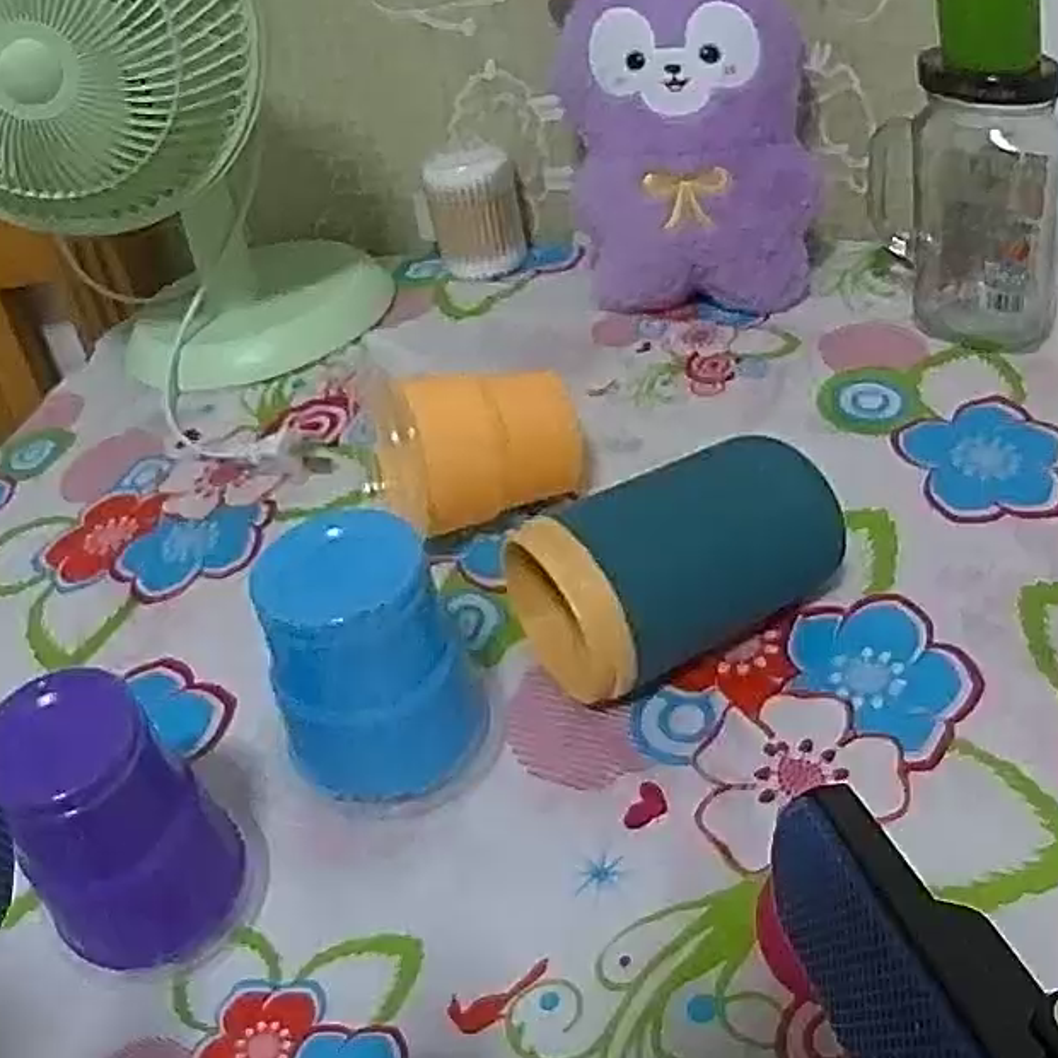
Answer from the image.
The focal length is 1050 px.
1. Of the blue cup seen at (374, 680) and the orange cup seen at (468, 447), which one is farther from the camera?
the orange cup
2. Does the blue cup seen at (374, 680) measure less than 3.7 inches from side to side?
yep
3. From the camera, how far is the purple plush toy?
19.5 inches
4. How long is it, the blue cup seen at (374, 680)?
3.6 inches
